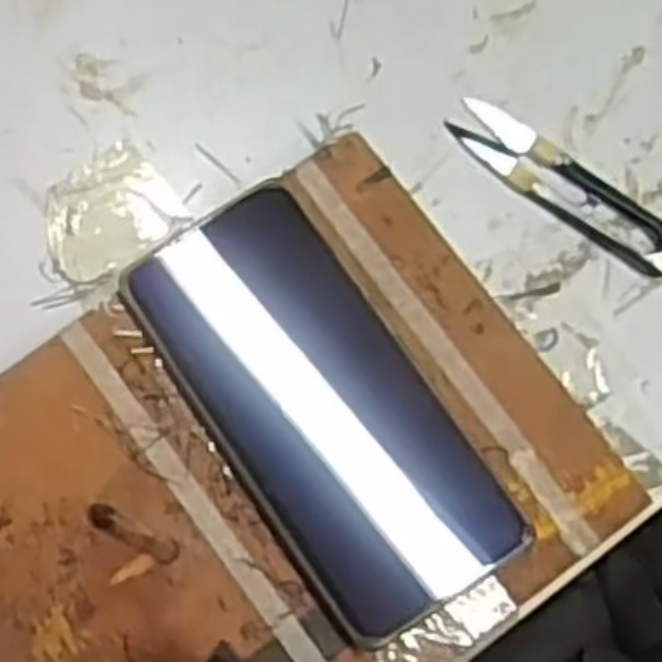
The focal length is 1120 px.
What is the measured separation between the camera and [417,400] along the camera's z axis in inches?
16.50

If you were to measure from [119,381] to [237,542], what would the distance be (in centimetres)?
7.3

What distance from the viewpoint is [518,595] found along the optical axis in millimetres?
411

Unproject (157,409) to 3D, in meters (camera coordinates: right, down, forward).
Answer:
(-0.064, 0.029, 0.405)

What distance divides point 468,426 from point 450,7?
173mm

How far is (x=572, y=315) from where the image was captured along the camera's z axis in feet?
1.465

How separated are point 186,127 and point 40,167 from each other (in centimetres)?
6.0

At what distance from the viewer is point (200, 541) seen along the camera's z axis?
39.7 centimetres

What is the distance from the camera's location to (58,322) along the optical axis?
416 mm

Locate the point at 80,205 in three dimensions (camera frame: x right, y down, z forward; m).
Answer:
(-0.098, -0.049, 0.428)

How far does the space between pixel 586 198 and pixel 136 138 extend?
0.583 ft

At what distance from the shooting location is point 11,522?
38.8 cm

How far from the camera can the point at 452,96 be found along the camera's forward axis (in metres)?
0.460

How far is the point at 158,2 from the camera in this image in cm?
45.2

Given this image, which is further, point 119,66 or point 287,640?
point 119,66

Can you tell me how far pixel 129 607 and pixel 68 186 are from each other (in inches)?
6.42

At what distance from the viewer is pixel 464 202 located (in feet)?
1.477

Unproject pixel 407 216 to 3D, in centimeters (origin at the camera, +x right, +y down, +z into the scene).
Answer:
(2.8, -4.4, 43.6)

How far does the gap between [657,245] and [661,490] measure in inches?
3.68
